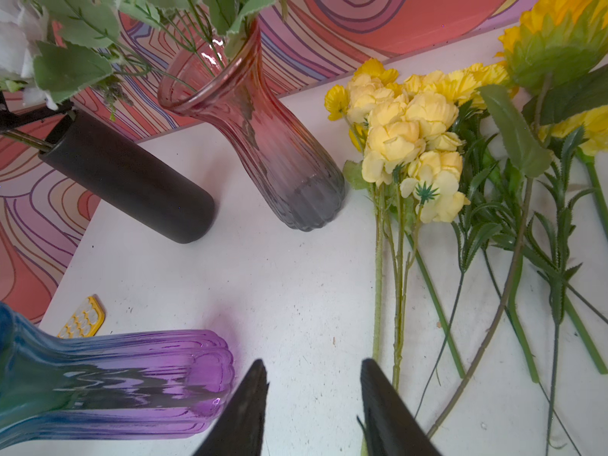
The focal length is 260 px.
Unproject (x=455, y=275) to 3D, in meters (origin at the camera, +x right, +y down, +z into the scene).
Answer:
(0.157, 0.046, 0.258)

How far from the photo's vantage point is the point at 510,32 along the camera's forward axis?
0.231 meters

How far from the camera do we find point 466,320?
23.9 centimetres

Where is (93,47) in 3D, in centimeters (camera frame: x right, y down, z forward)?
(-16.2, -13.0, 20.1)

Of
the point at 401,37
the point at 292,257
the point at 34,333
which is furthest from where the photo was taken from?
the point at 401,37

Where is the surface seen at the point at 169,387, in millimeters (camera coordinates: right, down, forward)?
(-132, 146, 256)

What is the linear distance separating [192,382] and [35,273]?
62.5 centimetres

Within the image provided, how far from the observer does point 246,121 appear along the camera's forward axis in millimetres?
229

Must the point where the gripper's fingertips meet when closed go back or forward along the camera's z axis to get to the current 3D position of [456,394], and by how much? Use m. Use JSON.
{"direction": "forward", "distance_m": 0.124}

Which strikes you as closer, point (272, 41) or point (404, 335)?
point (404, 335)

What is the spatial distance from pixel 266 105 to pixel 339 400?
0.278m

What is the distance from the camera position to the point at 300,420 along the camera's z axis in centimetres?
27.0

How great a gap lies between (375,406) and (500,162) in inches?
12.17

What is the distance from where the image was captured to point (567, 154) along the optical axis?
0.222 metres

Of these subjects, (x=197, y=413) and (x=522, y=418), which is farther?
(x=197, y=413)

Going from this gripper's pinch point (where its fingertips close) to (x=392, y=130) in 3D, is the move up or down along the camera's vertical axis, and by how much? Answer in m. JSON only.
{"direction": "up", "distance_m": 0.138}

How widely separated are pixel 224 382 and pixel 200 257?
19.8cm

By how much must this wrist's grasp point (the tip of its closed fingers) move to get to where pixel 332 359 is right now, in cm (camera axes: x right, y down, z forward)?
(2.8, 8.4, 18.5)

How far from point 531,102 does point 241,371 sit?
41.2 centimetres

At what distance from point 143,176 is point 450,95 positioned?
402 millimetres

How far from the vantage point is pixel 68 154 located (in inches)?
12.32

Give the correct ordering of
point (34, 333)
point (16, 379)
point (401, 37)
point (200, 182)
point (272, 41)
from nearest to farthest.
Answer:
point (16, 379) < point (34, 333) < point (401, 37) < point (272, 41) < point (200, 182)

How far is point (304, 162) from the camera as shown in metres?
0.283

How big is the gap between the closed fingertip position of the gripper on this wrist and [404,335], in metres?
0.197

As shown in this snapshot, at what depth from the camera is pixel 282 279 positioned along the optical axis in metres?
0.349

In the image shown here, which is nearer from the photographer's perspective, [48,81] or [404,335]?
[48,81]

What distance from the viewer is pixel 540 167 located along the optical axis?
19.8 cm
